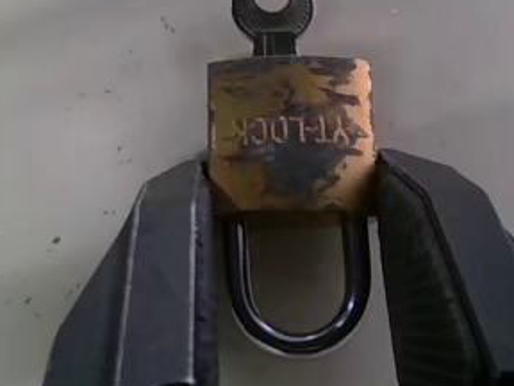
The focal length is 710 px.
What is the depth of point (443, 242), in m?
0.073
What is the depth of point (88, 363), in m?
0.063
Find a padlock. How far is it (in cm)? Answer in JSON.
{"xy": [290, 115], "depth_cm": 9.4}
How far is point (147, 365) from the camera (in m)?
0.062
